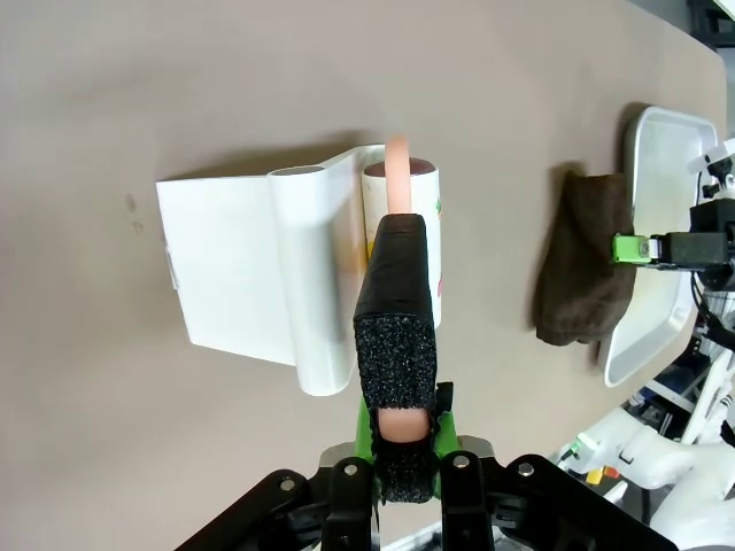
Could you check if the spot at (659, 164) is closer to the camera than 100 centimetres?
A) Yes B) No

A)

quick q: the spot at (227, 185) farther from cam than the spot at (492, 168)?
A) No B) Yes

A)

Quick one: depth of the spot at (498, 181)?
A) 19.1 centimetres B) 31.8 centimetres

B)

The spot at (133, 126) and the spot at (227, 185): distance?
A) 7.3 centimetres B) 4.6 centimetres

A)

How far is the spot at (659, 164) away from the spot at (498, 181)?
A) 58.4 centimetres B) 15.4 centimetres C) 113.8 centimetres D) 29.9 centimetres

D)

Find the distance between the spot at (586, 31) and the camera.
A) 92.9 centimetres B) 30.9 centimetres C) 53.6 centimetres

B)

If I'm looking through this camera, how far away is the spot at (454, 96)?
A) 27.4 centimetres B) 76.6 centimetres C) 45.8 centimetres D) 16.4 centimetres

A)

